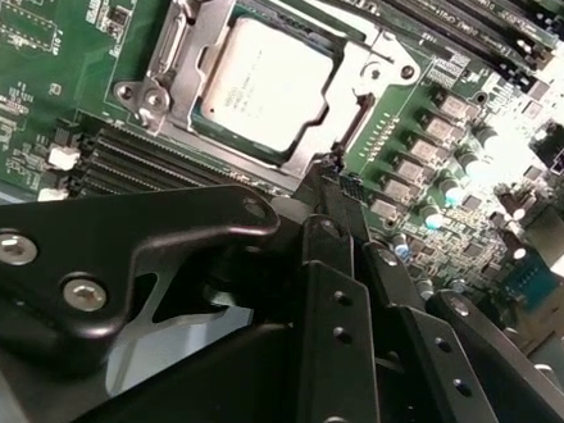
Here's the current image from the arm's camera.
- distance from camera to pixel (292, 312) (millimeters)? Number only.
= 92
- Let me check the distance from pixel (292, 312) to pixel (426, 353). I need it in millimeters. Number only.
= 24
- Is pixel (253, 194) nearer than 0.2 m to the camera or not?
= yes
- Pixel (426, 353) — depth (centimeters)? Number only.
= 8.6
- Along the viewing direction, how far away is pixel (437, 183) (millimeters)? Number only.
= 220
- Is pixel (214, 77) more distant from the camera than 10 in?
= no
